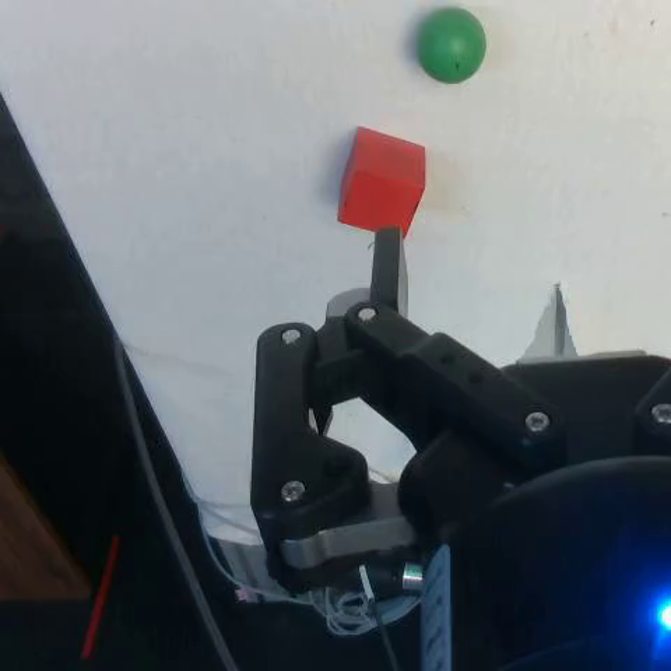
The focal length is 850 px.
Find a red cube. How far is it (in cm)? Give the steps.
Pixel: (383, 182)
Opposite edges: (369, 229), (397, 138)
Apparent size = sqrt((397 - 369)^2 + (229 - 138)^2) = 95 px
True size ≈ 6.6 cm
Distance = focal length * true size / apparent size = 850 * 6.6 / 95 = 59.1 cm
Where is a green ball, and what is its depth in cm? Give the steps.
Pixel: (452, 45)
Opposite edges: (417, 45), (485, 45)
Apparent size = 485 - 417 = 68 px
True size ≈ 4.2 cm
Distance = focal length * true size / apparent size = 850 * 4.2 / 68 = 52.5 cm
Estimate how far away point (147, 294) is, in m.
0.705
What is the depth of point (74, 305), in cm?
139.5
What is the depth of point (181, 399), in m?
0.800
